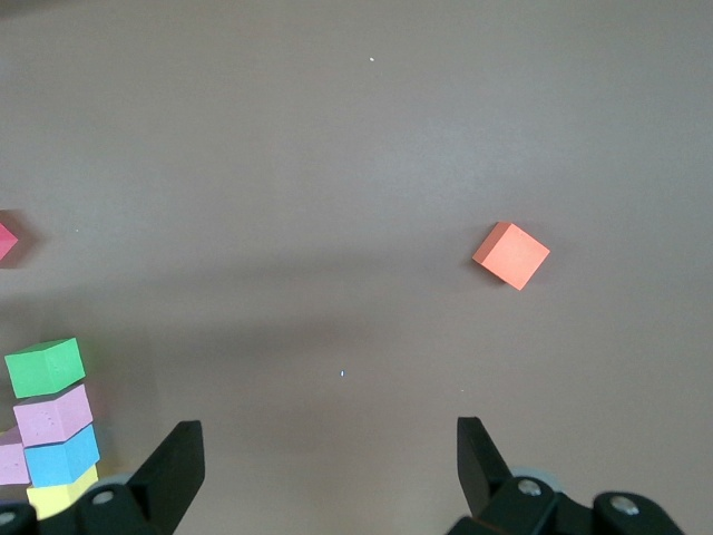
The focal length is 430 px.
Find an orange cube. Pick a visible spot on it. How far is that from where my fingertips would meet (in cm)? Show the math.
Where the fingertips would meet: pixel (330, 426), depth ≈ 16.4 cm
Orange cube: pixel (513, 254), depth ≈ 53.0 cm
Ahead = object depth - fingertip depth = 53.0 - 16.4 = 36.6 cm
Right of the fingertips ≈ 20.0 cm
Down from the fingertips ≈ -7.8 cm
Straight-line distance = √(ahead² + right² + down²) = √(36.6² + 20.0² + (-7.8)²) = 42.4 cm
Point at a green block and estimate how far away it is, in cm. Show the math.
Location: (46, 368)
Edge pixels: (39, 343), (53, 394)
Apparent size = √((53 - 39)² + (394 - 343)²) = 53 px
Real size ≈ 7.6 cm
Depth = focal length · real size / apparent size = 430 · 7.6 / 53 = 61.7 cm
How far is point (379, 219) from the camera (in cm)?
58.9
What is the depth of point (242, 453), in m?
0.647
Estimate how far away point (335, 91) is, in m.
0.568
